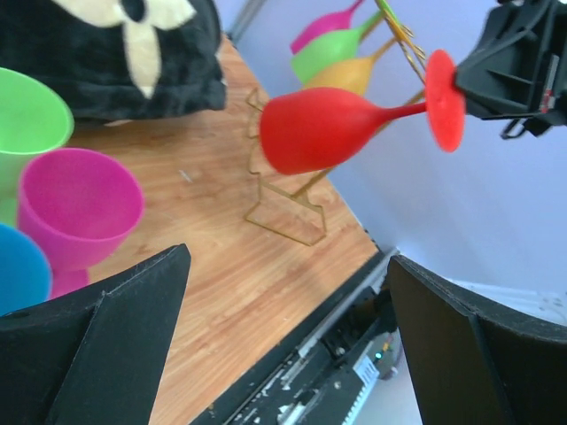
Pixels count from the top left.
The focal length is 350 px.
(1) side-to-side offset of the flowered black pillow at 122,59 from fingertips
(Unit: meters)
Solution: left 0.181
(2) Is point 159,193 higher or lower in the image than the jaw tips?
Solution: Higher.
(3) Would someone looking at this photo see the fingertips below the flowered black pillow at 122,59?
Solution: Yes.
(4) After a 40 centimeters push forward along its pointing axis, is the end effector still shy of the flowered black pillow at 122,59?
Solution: No.
